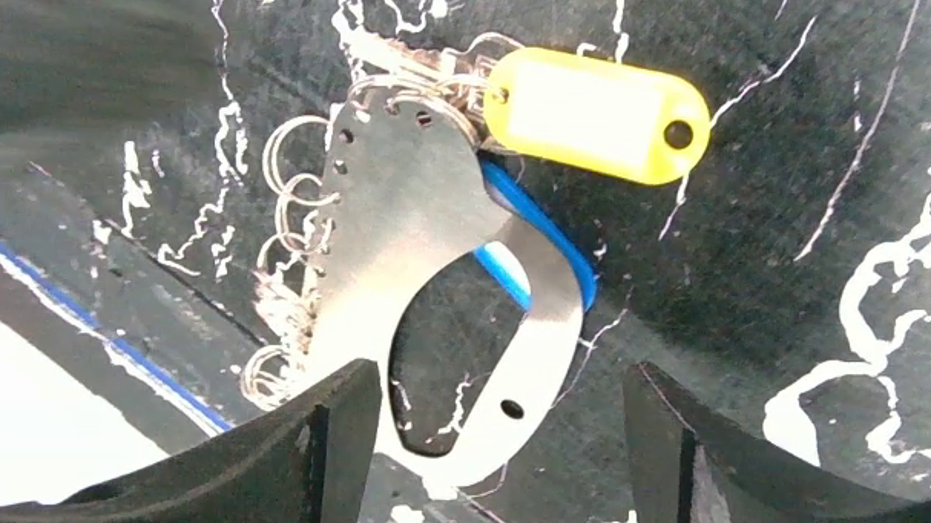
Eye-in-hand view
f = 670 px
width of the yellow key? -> 0.9 inches
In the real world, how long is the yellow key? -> 1.9 inches
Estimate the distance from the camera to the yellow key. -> 5.4 inches
